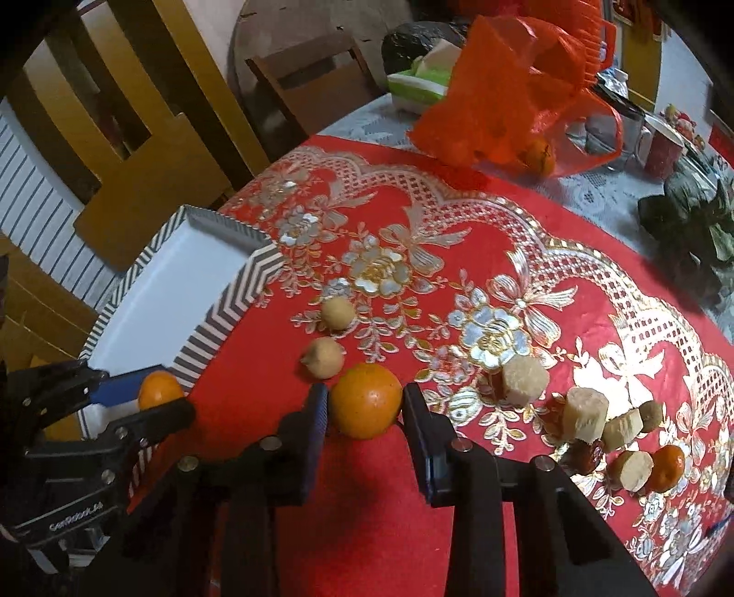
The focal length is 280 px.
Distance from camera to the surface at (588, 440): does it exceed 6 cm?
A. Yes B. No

A

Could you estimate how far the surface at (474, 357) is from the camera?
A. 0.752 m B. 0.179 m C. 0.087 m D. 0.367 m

B

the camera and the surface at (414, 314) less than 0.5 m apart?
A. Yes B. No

A

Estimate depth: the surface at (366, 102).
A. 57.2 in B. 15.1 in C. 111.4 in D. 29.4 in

D

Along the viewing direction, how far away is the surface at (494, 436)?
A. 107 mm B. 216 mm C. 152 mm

C

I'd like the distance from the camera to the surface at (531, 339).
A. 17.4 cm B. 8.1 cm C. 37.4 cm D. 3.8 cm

A

